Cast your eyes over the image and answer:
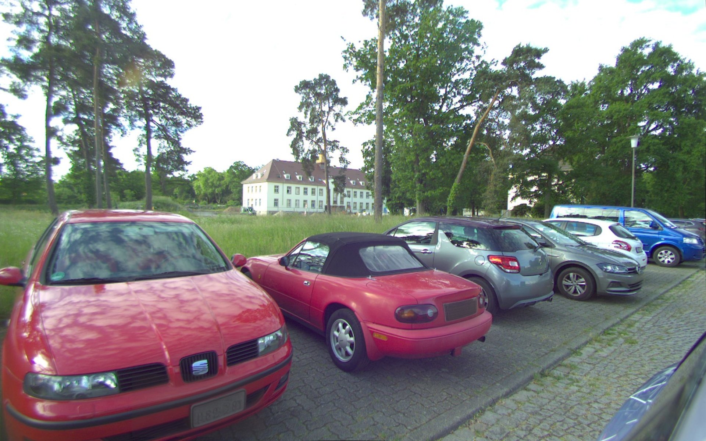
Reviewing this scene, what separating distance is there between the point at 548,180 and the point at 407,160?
2269 cm

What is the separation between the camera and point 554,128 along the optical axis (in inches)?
1917

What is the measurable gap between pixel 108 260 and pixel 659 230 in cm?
1549

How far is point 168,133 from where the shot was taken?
44.7 m

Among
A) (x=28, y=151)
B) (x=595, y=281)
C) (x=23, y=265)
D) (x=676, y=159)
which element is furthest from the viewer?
(x=28, y=151)

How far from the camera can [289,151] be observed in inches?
2148

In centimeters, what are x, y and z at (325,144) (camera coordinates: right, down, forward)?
(-336, -1038, 5513)

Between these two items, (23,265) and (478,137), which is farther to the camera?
(478,137)

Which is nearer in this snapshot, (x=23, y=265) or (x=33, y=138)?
(x=23, y=265)

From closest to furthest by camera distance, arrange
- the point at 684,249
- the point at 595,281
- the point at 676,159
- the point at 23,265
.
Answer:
the point at 23,265
the point at 595,281
the point at 684,249
the point at 676,159

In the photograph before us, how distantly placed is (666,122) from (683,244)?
5498 centimetres

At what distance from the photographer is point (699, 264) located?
40.6ft

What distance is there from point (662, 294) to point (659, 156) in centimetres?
5311

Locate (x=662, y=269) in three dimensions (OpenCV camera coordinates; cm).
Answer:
(955, 154, 1109)

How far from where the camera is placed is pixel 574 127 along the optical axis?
50.6 metres

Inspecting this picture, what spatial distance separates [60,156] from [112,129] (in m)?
6.58

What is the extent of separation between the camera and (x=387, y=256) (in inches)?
164

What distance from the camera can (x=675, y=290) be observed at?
8.02 meters

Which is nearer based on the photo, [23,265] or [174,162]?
[23,265]

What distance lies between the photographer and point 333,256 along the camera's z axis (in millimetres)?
3939

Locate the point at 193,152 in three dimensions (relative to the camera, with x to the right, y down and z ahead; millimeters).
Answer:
(-19234, -7586, 45301)

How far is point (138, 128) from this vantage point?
37.9m

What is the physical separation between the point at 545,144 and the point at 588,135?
30.6ft
